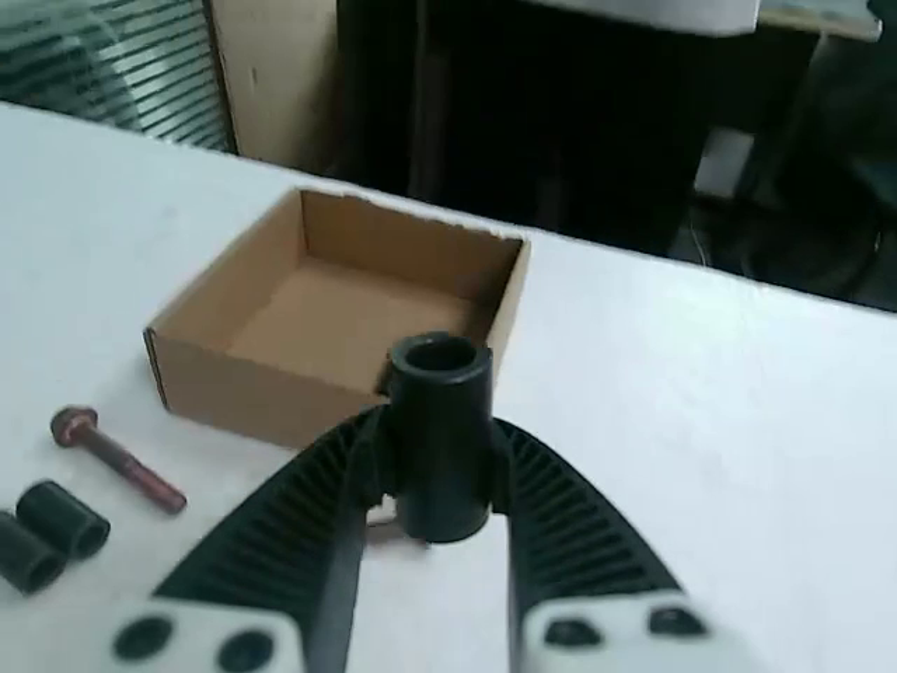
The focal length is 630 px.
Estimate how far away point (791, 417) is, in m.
0.363
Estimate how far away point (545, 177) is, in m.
0.884
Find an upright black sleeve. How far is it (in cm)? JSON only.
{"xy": [440, 422], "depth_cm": 12.1}
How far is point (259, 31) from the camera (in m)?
1.085
